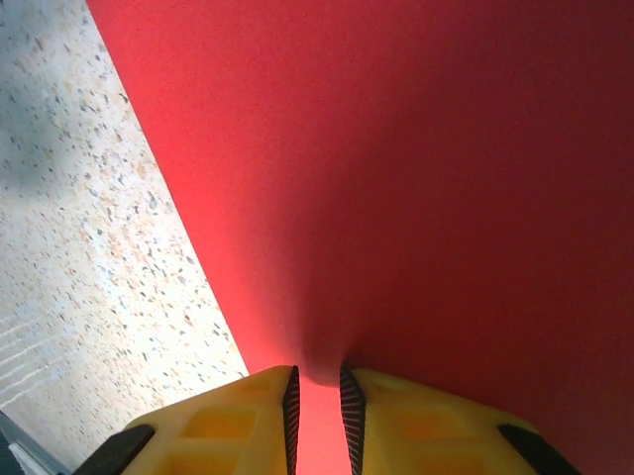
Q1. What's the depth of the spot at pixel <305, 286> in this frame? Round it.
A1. 9 cm

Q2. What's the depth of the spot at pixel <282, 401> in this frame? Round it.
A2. 7 cm

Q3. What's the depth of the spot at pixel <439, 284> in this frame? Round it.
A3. 7 cm

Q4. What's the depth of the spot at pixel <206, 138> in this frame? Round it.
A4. 9 cm

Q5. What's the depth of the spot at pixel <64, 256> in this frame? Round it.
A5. 16 cm

